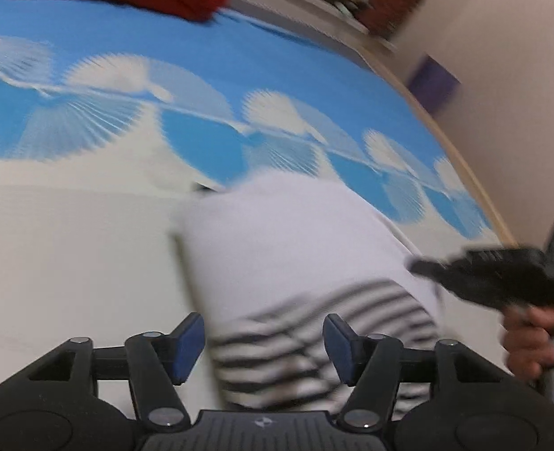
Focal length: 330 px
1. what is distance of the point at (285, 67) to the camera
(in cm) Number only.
82
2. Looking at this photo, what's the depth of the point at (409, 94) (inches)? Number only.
47
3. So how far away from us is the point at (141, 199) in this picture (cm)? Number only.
34
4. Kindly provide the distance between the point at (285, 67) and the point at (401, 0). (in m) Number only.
1.02
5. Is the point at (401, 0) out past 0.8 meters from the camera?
yes
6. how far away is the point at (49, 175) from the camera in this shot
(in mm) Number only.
296
